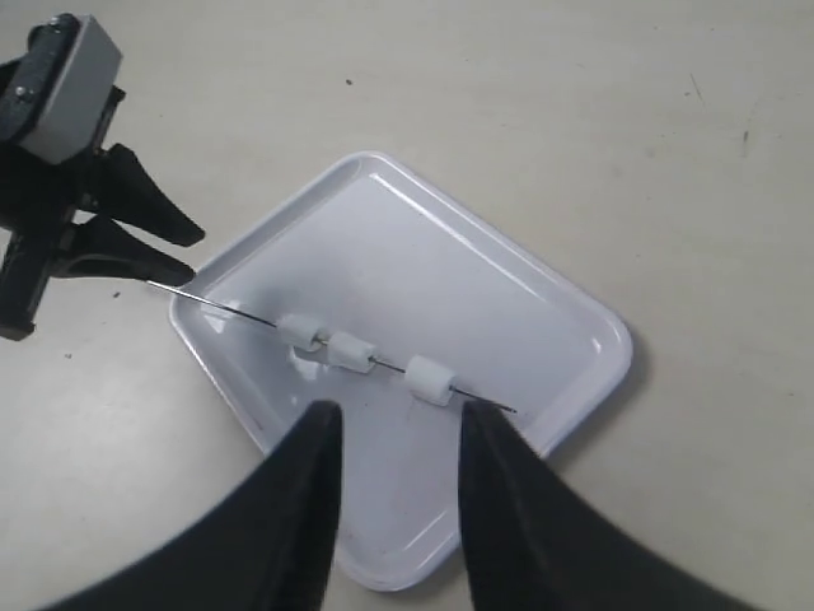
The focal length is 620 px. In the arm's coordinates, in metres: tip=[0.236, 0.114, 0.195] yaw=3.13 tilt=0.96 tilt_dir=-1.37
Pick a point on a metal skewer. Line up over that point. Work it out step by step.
Metal skewer: at (383, 363)
Where the gripper would land: (524, 589)
Offset right in the picture ~ -0.069 m
Offset up in the picture ~ 0.120 m
Picture right, in the arm's axes = (cos(yaw), sin(yaw)) = (cos(3.13), sin(3.13)) = (-1.000, 0.012)
Picture up, in the arm's axes = (-sin(yaw), cos(yaw)) = (-0.012, -1.000)
Move = offset right * picture right + offset up * picture up = -0.069 * (-1.000, 0.012) + 0.120 * (-0.012, -1.000) = (0.068, -0.121) m
New position = tip + move = (0.236, 0.114) + (0.068, -0.121) = (0.304, -0.007) m
Length of the move = sqrt(0.068**2 + (-0.121)**2) = 0.139 m
Lined up already (within 0.02 m)? 0.139 >= 0.02, so no
